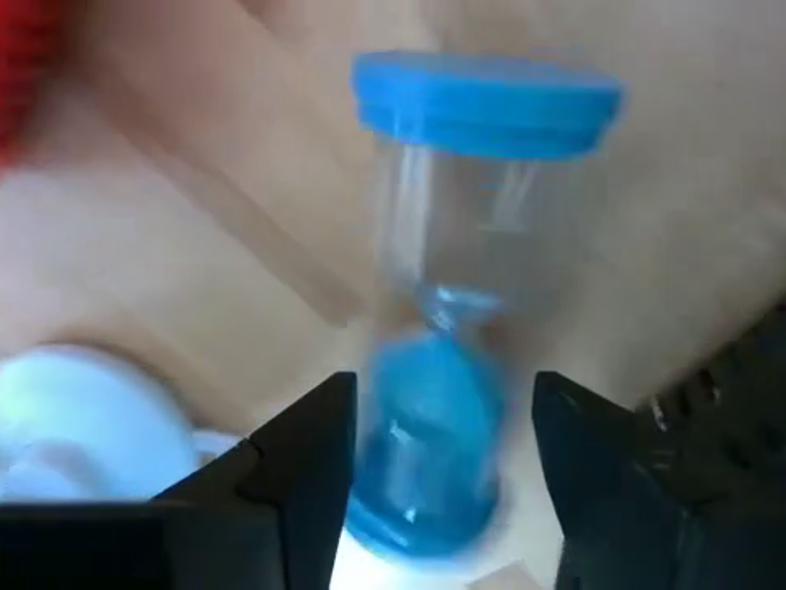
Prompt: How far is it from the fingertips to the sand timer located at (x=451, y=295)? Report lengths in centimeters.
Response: 2.4 centimetres

